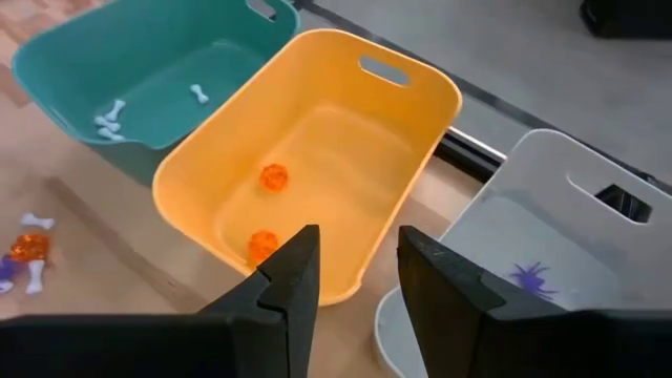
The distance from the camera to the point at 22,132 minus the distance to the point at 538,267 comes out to 5.6 cm.
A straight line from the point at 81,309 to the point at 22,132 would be 19.4 cm long.
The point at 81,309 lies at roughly 24.2 cm from the camera.
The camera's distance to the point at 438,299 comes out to 7.6 cm.
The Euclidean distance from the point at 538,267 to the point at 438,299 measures 23.4 cm.
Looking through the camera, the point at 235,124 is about 25.4 cm away.
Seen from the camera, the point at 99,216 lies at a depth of 27.8 cm.
